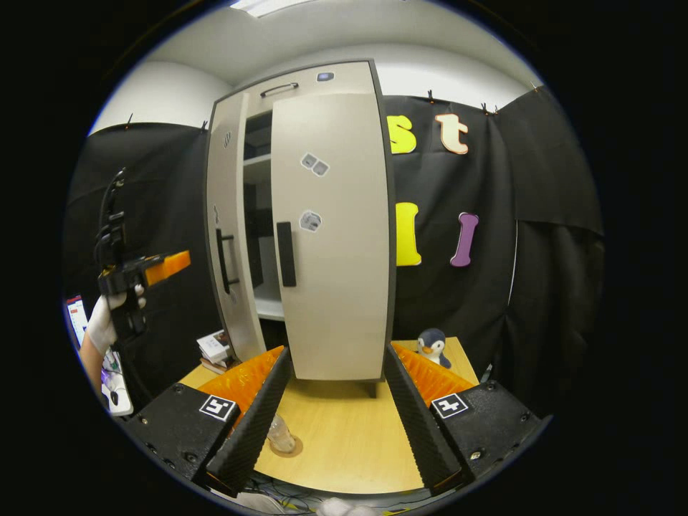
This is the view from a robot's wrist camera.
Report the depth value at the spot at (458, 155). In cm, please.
80.9
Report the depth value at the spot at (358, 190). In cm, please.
41.7
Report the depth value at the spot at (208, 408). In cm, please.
5.1
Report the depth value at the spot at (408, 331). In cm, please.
101.8
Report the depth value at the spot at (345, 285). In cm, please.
45.6
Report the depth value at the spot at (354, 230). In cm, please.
43.4
